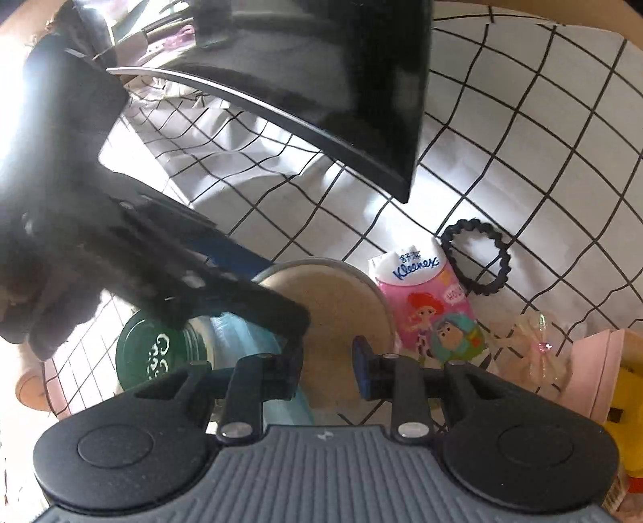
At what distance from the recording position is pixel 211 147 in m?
0.302

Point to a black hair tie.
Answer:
[476, 258]

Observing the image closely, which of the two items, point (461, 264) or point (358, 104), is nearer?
point (358, 104)

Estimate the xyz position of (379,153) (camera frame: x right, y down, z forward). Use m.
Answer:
(0.028, -0.060, 0.146)

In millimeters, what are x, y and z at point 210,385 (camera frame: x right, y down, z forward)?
(-35, 35, 80)

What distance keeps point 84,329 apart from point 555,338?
49.0cm

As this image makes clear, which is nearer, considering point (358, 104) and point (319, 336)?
point (358, 104)

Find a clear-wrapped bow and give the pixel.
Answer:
(531,354)

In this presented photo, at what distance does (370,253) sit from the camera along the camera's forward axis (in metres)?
0.243

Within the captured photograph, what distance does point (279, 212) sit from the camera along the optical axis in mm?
260

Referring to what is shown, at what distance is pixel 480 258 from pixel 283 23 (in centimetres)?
20.1

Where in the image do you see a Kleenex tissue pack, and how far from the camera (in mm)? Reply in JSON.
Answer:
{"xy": [422, 306], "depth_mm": 191}

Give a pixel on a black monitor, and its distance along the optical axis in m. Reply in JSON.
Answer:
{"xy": [342, 101], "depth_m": 0.137}

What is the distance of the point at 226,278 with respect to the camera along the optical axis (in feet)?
0.396

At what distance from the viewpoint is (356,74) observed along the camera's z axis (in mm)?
115

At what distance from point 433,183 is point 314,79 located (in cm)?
12.4

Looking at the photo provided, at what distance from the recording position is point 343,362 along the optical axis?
14.9cm

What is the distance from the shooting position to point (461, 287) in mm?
209

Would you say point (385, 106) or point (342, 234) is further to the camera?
point (342, 234)

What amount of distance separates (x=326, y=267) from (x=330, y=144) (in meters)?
0.075

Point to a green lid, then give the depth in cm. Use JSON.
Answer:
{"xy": [149, 354], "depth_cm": 15.7}

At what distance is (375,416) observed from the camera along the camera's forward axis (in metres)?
0.195
